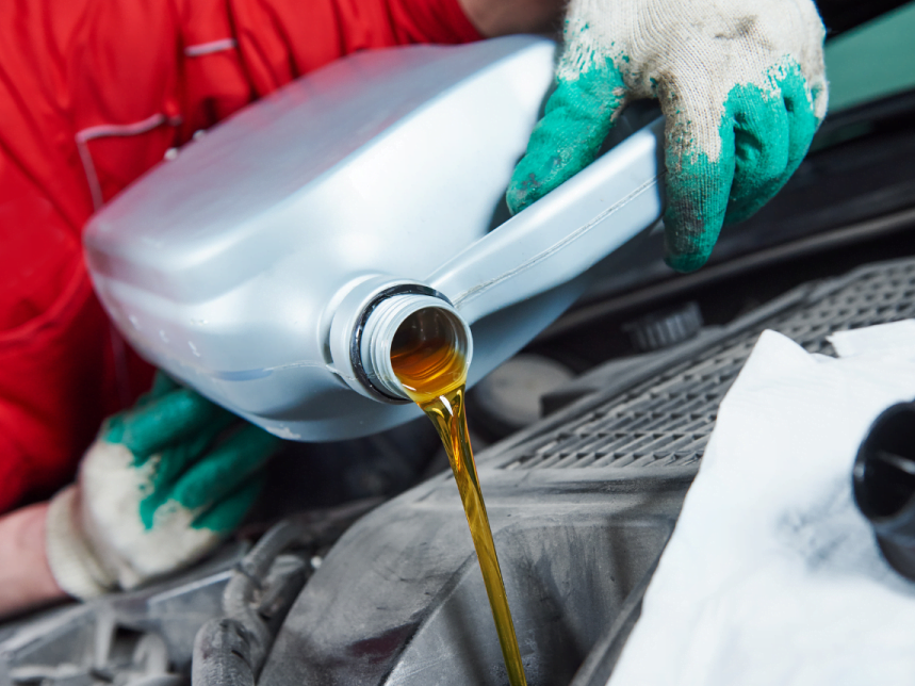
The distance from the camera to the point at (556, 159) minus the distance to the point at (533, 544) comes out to five centimetres.
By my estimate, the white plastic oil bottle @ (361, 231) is thirty-five centimetres from the camera.
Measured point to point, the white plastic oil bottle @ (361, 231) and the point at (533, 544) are fourteen centimetres apart.
